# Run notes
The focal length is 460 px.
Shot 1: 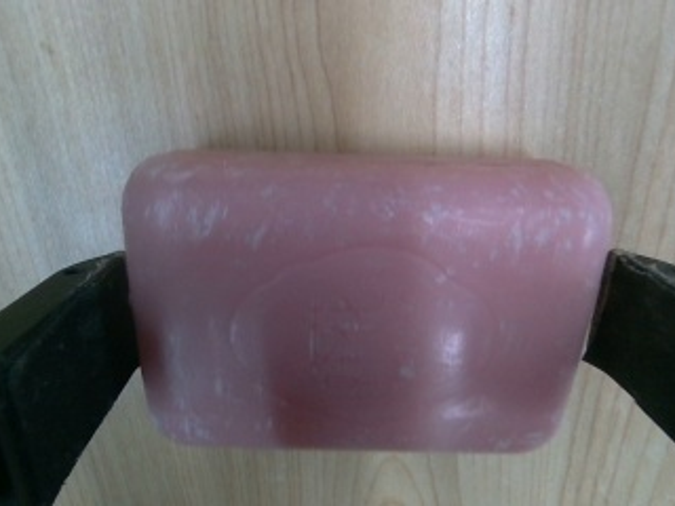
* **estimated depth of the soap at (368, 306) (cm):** 6.8
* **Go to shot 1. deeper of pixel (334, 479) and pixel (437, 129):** pixel (334, 479)
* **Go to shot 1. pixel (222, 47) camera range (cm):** 8.6
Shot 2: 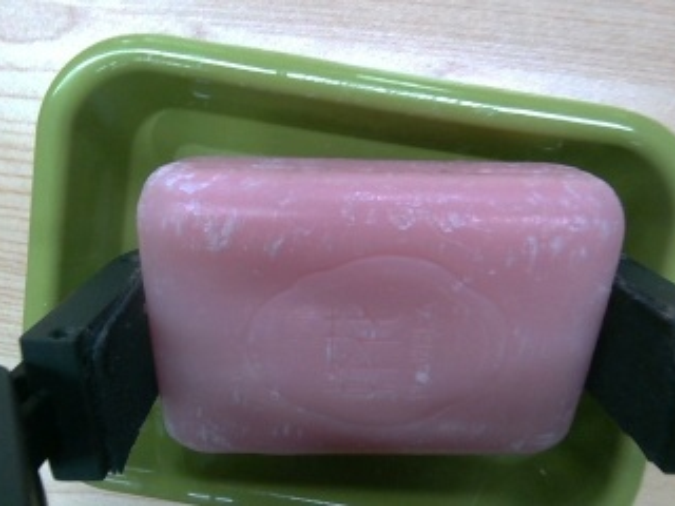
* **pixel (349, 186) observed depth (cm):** 6.7
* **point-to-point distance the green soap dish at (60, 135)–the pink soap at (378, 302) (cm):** 6.4
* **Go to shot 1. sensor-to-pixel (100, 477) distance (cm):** 11.8
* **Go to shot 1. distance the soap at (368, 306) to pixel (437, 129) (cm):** 4.2
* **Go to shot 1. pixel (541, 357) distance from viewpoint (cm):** 7.2
